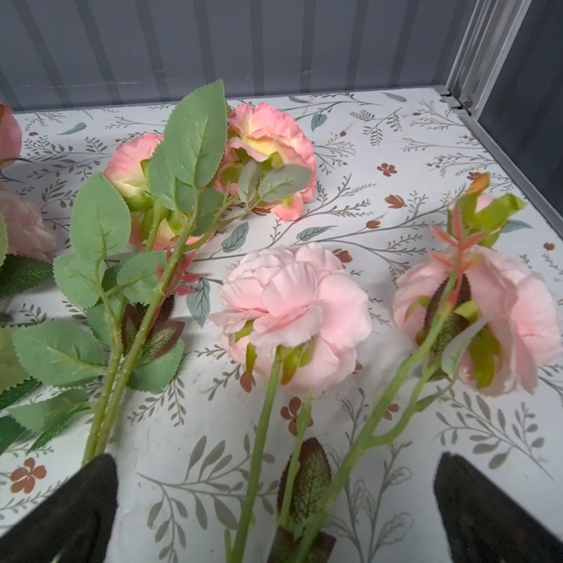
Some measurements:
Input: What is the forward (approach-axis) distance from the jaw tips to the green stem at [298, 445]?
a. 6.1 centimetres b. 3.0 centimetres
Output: b
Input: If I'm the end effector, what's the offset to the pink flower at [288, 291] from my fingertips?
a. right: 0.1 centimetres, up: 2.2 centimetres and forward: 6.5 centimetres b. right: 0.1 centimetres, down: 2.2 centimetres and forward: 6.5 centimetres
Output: a
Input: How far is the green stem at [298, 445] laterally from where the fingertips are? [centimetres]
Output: Right: 0.6 centimetres.
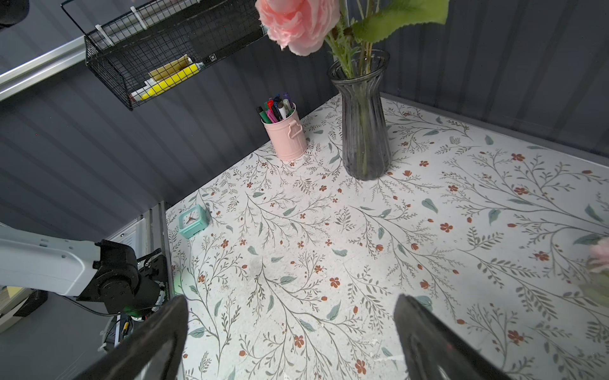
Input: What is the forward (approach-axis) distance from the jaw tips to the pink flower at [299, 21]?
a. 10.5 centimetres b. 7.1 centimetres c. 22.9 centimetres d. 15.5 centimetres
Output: d
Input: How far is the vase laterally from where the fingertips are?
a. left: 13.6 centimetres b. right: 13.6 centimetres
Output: b
